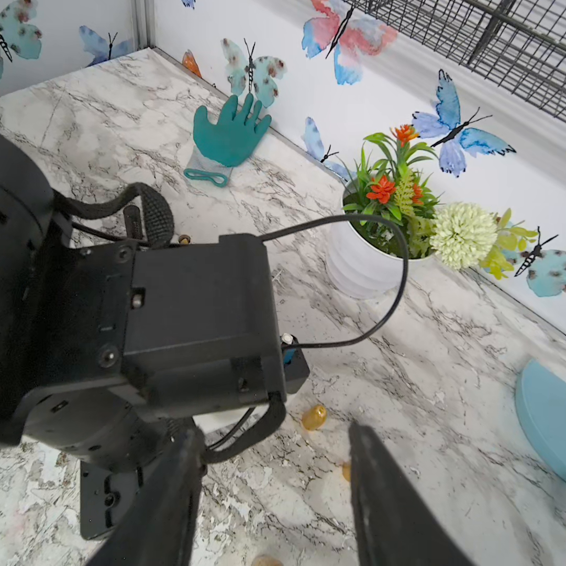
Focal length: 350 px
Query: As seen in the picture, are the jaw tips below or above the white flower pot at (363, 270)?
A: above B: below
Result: B
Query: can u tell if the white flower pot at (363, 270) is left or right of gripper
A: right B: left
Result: A
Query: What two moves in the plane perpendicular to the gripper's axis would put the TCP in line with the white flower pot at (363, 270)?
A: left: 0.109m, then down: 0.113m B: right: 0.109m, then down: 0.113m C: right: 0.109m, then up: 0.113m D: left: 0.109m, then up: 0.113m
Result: B
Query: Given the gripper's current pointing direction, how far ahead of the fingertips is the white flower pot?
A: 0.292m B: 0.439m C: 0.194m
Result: A
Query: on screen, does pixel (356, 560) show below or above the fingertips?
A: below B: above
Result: A
